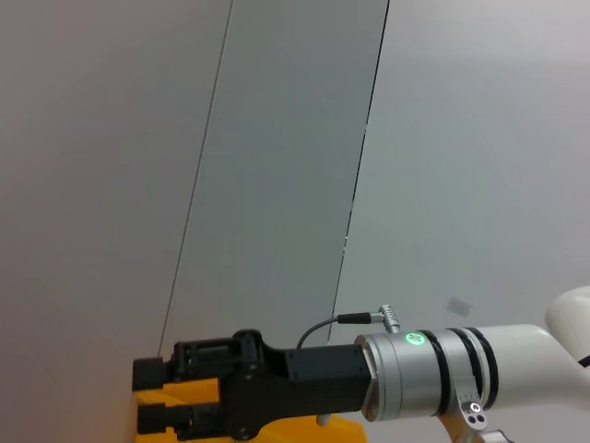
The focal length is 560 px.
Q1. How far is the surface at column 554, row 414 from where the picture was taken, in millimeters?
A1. 764

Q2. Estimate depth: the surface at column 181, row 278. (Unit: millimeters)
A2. 594

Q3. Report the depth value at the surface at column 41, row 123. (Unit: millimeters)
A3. 440

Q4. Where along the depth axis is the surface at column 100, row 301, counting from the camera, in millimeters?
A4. 505

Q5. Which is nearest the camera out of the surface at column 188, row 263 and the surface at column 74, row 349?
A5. surface at column 74, row 349

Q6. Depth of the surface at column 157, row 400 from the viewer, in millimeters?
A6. 535

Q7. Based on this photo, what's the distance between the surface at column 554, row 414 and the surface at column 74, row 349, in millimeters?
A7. 627

